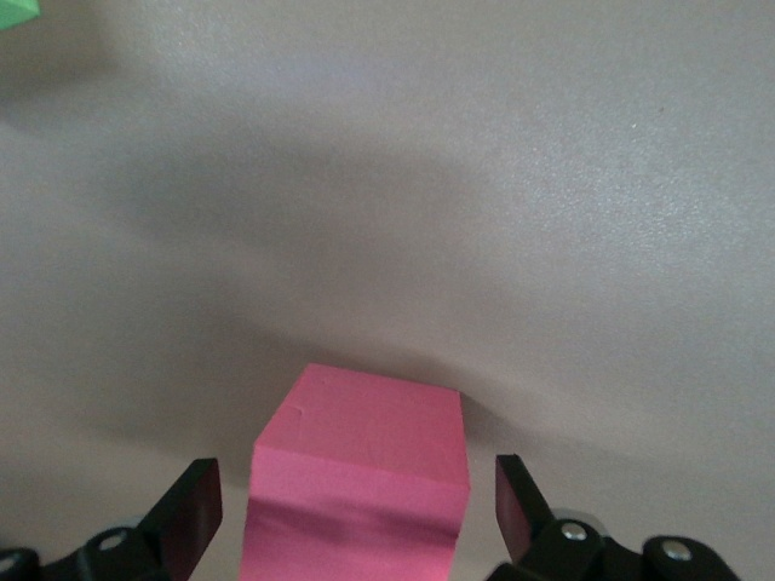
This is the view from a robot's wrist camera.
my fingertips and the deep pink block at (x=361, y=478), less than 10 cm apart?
Yes
